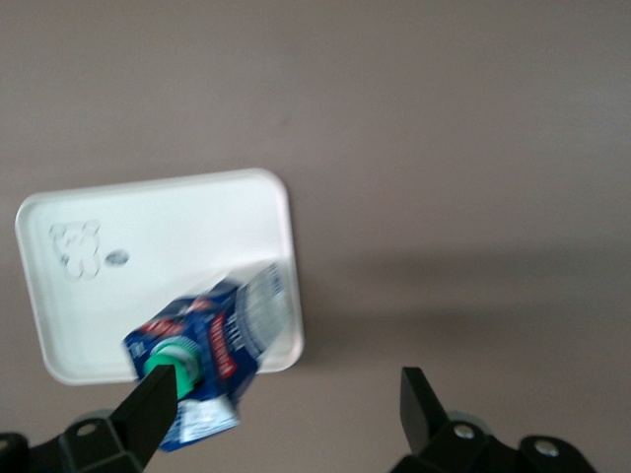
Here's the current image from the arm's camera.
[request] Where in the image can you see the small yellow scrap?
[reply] I can't see the small yellow scrap here.
